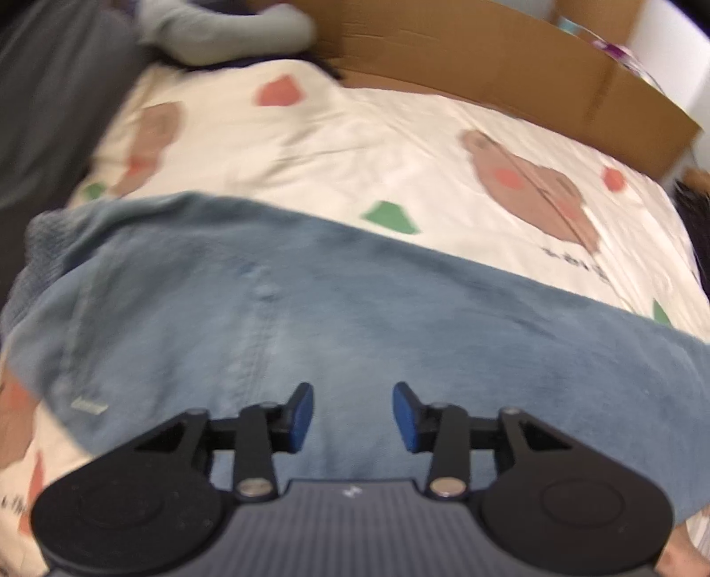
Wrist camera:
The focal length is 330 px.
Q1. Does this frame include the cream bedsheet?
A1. yep

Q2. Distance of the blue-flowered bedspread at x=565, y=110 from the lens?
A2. I can't find the blue-flowered bedspread in this picture.

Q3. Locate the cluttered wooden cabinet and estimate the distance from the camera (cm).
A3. This photo doesn't show any cluttered wooden cabinet.

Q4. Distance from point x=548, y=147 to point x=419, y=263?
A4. 40.5 cm

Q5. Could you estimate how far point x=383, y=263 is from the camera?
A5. 27.3 cm

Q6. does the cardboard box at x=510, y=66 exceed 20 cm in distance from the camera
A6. yep

